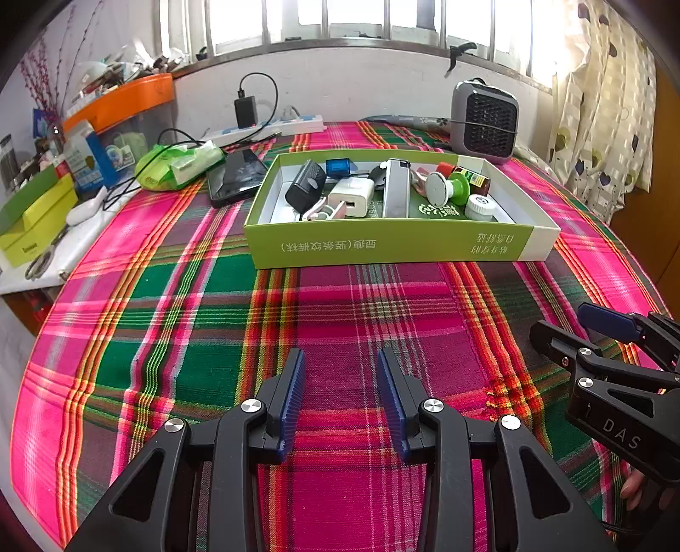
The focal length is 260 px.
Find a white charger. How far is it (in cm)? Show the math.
Pixel: (351, 198)
Edges: (334, 187), (371, 202)
Apparent size = √((371 - 334)² + (202 - 187)²) = 40 px
Actual size ≈ 3.2 cm
Depth = focal length × actual size / apparent size = 260 × 3.2 / 40 = 20.8 cm
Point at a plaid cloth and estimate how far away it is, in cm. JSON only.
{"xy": [340, 306], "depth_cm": 15.0}
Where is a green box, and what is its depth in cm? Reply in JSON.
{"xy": [383, 246], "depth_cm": 16.0}
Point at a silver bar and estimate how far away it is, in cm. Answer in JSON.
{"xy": [395, 189], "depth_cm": 20.1}
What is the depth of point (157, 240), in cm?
20.8
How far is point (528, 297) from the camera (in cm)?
14.9
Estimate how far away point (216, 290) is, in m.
0.16
